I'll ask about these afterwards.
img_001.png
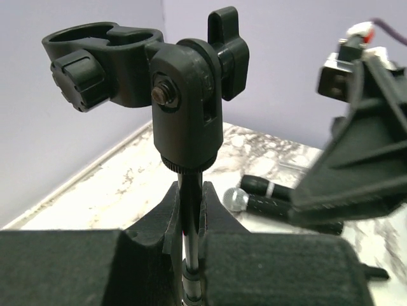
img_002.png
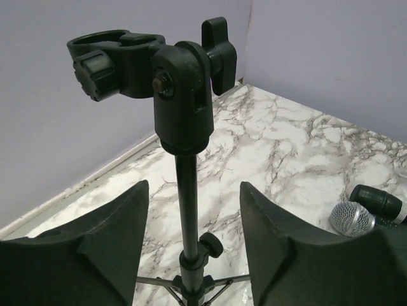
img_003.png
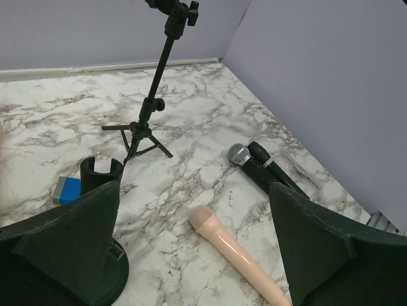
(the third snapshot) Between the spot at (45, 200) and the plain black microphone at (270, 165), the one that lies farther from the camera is the plain black microphone at (270, 165).
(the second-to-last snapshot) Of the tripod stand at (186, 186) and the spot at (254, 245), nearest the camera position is the spot at (254, 245).
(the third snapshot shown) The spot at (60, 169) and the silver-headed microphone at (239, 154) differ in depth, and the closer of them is the spot at (60, 169).
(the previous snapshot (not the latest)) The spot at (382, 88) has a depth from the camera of 0.535 metres.
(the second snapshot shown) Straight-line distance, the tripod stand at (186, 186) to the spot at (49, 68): 0.317 metres.
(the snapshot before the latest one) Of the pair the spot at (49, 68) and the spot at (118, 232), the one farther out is the spot at (49, 68).
